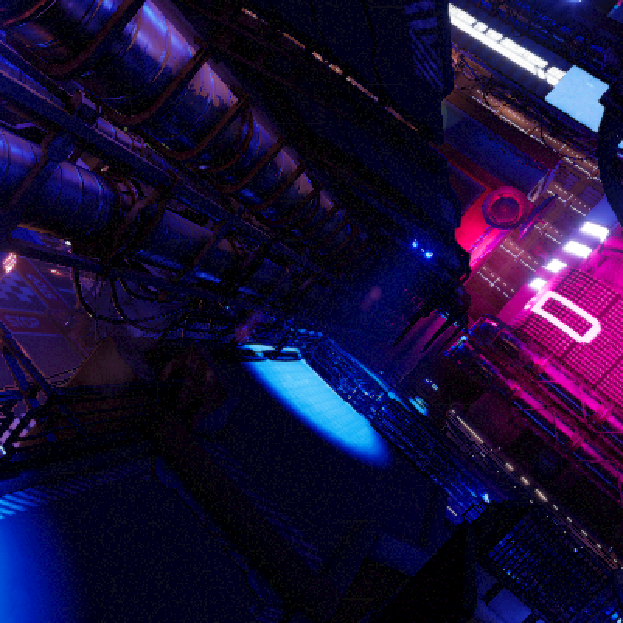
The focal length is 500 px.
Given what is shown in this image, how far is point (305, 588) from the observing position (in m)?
7.44

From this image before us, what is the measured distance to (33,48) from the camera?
680 centimetres

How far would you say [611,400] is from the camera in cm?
3482

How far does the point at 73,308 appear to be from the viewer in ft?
129

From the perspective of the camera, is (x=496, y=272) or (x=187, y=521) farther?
(x=496, y=272)

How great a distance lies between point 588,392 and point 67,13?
38912mm

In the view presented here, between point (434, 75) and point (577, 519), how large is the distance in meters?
40.1

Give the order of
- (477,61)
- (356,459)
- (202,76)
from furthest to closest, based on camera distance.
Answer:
(477,61), (356,459), (202,76)

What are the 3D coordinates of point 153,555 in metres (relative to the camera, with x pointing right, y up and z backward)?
(-2.04, -3.15, -6.47)

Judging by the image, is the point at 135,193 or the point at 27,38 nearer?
the point at 27,38

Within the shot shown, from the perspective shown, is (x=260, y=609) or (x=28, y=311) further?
(x=28, y=311)

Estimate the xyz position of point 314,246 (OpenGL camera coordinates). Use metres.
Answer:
(0.13, 2.34, -17.78)

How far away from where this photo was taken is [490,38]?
155 feet

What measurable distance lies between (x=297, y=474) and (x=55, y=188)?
22.1 ft

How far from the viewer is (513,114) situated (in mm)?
67286

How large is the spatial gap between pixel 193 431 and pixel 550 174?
49587mm

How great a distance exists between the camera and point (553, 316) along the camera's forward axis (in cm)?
3688

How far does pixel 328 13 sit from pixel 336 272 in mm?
16440

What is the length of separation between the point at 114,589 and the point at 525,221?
156 ft

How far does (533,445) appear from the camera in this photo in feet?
124

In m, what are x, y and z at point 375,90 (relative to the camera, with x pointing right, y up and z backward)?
(0.75, 2.56, -5.75)

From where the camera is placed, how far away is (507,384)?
117ft

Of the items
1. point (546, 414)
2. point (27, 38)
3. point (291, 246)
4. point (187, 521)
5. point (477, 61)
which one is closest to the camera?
point (27, 38)
